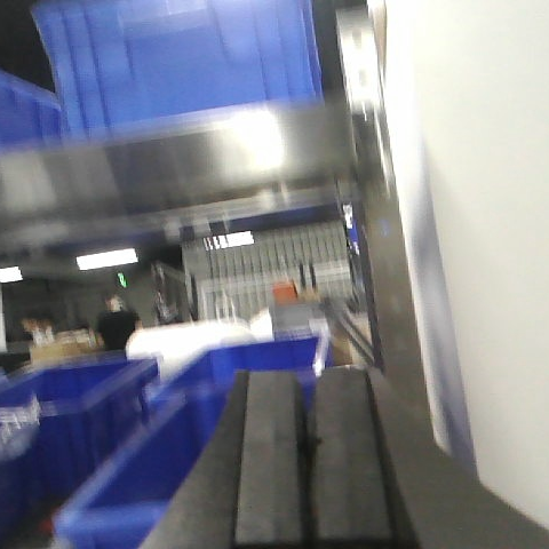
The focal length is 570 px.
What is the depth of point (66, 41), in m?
0.722
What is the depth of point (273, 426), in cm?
9.7
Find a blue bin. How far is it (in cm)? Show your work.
Location: (129, 60)
Endpoints: (53, 68), (318, 68)
Apparent size = 318 - 53 = 265 px
True size ~ 32.4 cm
Distance = focal length * true size / apparent size = 570 * 32.4 / 265 = 69.7 cm
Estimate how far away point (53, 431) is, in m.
1.077
